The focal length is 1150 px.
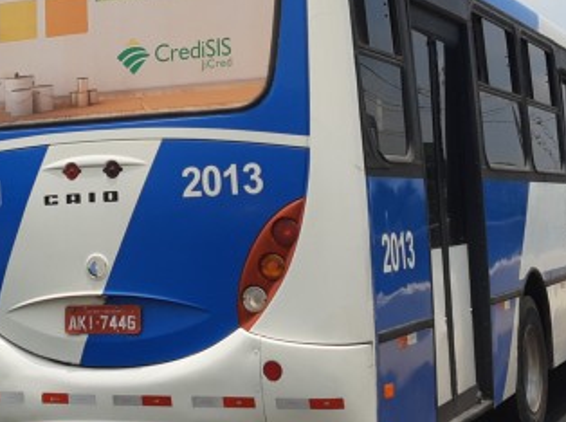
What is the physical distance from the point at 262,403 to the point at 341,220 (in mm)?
915

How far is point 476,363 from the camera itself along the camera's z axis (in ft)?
23.4

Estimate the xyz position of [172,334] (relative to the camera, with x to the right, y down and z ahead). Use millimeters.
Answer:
(-531, 591, 5521)

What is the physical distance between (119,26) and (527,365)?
4080mm

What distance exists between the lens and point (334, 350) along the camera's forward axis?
207 inches

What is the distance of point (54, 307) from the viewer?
5.79 m

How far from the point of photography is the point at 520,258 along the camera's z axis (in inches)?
320

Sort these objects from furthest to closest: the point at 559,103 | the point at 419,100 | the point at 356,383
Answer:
the point at 559,103 → the point at 419,100 → the point at 356,383

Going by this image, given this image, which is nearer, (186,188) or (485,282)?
(186,188)

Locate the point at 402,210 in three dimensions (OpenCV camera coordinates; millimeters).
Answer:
(616, -5, 5904)

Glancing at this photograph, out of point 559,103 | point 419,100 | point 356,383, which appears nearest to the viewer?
point 356,383

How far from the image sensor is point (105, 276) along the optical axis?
223 inches

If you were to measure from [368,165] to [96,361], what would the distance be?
1647 mm

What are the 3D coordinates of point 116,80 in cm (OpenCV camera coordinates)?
(-84, -66, 581)

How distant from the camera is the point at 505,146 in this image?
806 cm

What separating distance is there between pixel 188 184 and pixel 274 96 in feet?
1.96

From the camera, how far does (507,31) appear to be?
27.7 feet

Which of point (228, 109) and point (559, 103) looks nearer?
point (228, 109)

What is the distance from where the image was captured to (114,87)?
5803mm

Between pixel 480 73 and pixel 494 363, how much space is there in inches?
75.0

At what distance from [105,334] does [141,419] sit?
452mm

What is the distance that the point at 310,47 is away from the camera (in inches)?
212

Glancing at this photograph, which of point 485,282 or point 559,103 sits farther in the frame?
point 559,103
